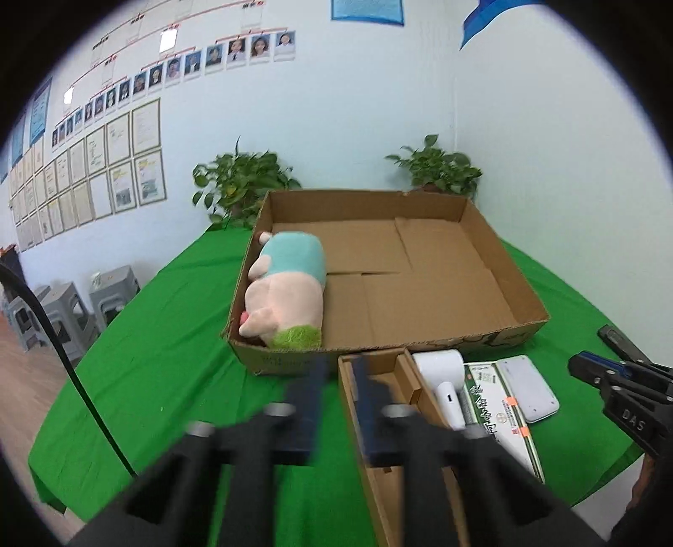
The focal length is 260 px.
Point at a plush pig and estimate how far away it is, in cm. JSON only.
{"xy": [290, 290], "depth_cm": 26.9}
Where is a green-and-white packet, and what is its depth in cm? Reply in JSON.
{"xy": [493, 404], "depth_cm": 20.0}
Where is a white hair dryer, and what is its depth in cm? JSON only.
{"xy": [441, 369], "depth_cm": 23.0}
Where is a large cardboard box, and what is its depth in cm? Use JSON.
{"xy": [496, 261], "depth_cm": 39.4}
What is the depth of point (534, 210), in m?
0.657
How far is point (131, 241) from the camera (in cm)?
138.6
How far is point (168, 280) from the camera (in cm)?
51.2
